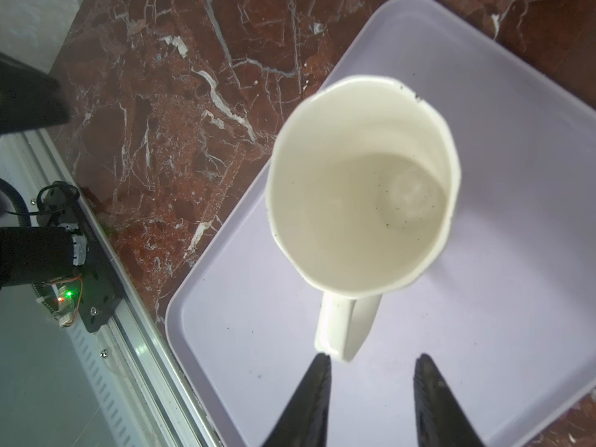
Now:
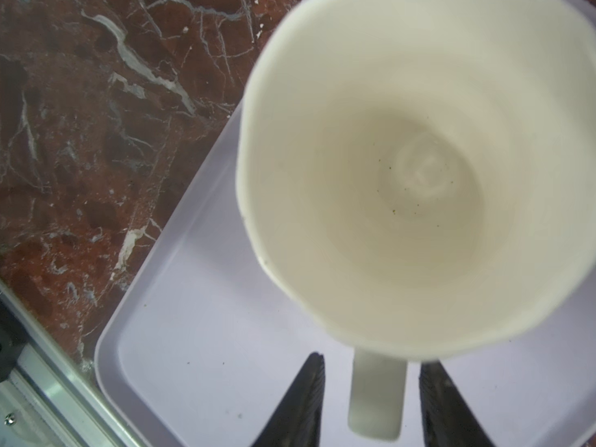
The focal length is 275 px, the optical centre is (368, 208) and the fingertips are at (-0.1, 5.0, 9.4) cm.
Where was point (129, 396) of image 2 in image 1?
[184, 348]
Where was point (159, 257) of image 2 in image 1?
[218, 244]
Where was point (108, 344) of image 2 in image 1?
[175, 306]
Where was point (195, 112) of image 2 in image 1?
[255, 140]
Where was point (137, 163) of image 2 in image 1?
[212, 174]
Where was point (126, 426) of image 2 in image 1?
[179, 371]
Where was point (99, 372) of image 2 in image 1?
[167, 327]
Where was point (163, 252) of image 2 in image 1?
[221, 241]
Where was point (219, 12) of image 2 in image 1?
[279, 71]
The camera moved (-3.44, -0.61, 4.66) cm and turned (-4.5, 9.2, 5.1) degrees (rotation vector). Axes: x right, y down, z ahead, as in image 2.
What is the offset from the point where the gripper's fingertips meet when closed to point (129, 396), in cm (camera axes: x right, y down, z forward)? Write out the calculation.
Match in image 1: (184, 348)
Lens distortion: small
Corrected for the turn = (184, 348) rotated by (4.5, -9.2, -5.1) degrees = (136, 356)
Shift in y = 356 - 396 = -40 px
Pixels from centre = 356 - 208 = 148 px
Depth = (focal length * move down - pixels from centre * move ahead) / shift = (275 * (-0.61) - 148 * 4.66) / (-40) = (-167.75 - 689.68) / (-40) = -857.43 / (-40) = 21.4 cm
Right of the camera ~ -18.6 cm
Down from the camera ~ 13.7 cm
Offset = (right, down, depth) - fingertips = (-18.6, 13.7, 21.4) - (-0.1, 5.0, 9.4) = (-18.5, 8.7, 12.0) cm
Is that point where the fingertips would close? no
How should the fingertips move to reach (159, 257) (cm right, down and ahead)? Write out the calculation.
Match in image 1: (218, 244)
Lens distortion: small
Corrected for the turn = (218, 244) rotated by (4.5, -9.2, -5.1) degrees = (160, 241)
Shift in y = 241 - 257 = -16 px
Pixels from centre = 241 - 208 = 33 px
Depth = (focal length * move down - pixels from centre * move ahead) / shift = (275 * (-0.61) - 33 * 4.66) / (-16) = (-167.75 - 153.78) / (-16) = -321.53 / (-16) = 20.1 cm
Right of the camera ~ -15.2 cm
Down from the camera ~ 3.3 cm
Offset = (right, down, depth) - fingertips = (-15.2, 3.3, 20.1) - (-0.1, 5.0, 9.4) = (-15.1, -1.7, 10.7) cm
Is that point where the fingertips would close? no
